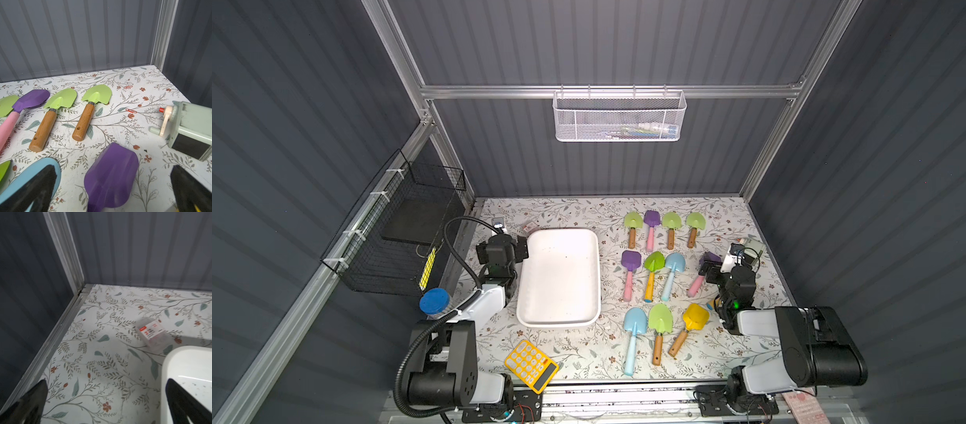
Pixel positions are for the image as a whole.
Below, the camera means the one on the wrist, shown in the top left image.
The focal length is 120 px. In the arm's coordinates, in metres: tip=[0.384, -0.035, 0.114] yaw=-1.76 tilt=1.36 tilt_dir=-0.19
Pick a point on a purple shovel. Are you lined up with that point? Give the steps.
Purple shovel: at (111, 170)
Going straight down, the gripper lands at: (115, 203)
Offset right in the image ≈ -0.006 m
Offset up in the image ≈ 0.036 m
Image right, in the arm's axes = (cos(yaw), sin(yaw)) = (cos(-1.76), sin(-1.76)) = (-0.188, -0.982)
Image up, in the arm's axes = (-sin(yaw), cos(yaw)) = (0.982, -0.188)
Move = offset right × image right + offset up × image up = -0.006 × (-0.188, -0.982) + 0.036 × (0.982, -0.188) = (0.036, -0.001) m
Target = tip + move = (0.384, -0.035) + (0.036, -0.001) = (0.420, -0.036) m
Distance to move = √(0.036² + (-0.001)²) = 0.036 m
Lined up (within 0.02 m)? 0.036 ≥ 0.02, so no
